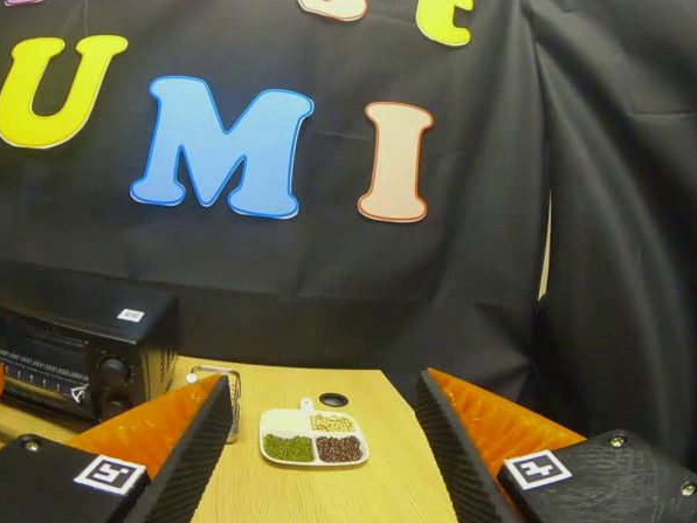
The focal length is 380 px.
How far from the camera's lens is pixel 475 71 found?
0.787 metres

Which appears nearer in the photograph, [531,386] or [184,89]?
[184,89]

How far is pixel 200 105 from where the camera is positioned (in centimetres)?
64.9

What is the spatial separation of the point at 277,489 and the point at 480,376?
0.603 metres

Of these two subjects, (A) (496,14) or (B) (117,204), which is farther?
(A) (496,14)

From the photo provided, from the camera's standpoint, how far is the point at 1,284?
38.3 centimetres

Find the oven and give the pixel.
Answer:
(64, 355)

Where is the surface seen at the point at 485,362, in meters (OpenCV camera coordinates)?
(0.332, 0.281, 0.839)

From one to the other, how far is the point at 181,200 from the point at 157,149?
0.429 ft

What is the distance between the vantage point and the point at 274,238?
728 millimetres

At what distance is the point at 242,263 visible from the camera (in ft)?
2.360

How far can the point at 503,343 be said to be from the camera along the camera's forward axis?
84.8cm

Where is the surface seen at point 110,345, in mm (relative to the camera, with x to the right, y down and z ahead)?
(-271, 120, 364)

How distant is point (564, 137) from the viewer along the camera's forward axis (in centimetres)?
74.1

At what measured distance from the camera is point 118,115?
607mm

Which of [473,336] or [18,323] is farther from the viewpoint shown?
[473,336]

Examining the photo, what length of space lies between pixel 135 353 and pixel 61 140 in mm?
571

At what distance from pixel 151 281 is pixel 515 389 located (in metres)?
0.894
